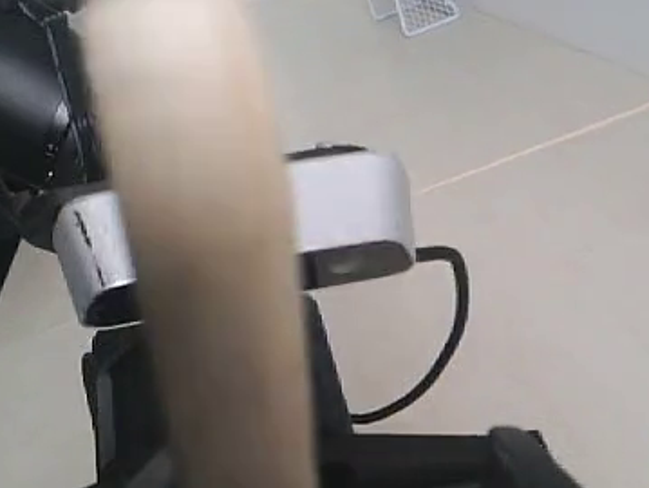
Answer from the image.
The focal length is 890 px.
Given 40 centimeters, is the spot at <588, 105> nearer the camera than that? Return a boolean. False
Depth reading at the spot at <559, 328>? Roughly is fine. Around 57 centimeters.
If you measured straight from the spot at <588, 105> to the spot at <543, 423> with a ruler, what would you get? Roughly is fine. It's about 47 centimeters.
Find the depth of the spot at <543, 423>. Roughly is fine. Close to 50 centimeters.
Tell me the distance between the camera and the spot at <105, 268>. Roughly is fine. 19 centimeters, roughly.
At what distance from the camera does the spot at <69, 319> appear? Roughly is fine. Around 82 centimeters.
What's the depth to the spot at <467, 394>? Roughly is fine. Around 54 centimeters.
